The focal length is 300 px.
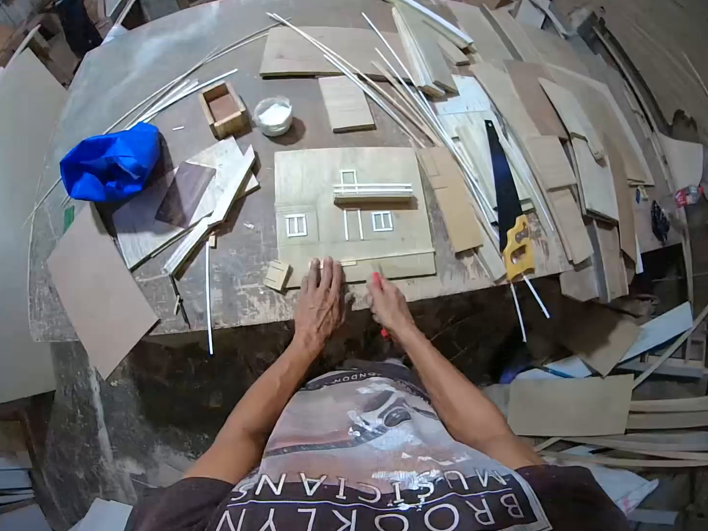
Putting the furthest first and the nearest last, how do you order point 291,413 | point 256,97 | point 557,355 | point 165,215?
point 557,355 > point 256,97 > point 165,215 > point 291,413

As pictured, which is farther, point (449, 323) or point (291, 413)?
point (449, 323)

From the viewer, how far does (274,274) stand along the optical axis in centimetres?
59.4

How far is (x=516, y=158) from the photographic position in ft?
2.420

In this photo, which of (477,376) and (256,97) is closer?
(256,97)

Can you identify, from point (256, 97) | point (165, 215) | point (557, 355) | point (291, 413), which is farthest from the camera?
point (557, 355)

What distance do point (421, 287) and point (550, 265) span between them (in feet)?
1.339

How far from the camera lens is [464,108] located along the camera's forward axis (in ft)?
2.444

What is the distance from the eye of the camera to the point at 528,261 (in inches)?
26.42

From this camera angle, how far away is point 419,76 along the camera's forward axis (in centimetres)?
69.1

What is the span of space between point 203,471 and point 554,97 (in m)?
1.286

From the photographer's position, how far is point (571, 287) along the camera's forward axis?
2.308ft

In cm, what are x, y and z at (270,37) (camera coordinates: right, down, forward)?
(-24.7, -69.5, 68.4)

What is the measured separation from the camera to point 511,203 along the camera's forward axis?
0.674 meters

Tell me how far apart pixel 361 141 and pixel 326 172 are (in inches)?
5.07

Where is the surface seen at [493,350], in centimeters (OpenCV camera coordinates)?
(75.4, 45.4, 144.1)

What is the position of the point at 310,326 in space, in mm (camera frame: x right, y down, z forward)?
(-78, 109, 522)

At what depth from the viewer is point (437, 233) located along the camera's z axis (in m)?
0.660

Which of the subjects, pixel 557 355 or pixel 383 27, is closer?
pixel 383 27

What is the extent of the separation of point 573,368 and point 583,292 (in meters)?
0.901

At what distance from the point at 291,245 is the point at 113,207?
1.559 feet

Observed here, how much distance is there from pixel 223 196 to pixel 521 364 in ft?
5.267

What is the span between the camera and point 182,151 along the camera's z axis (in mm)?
607
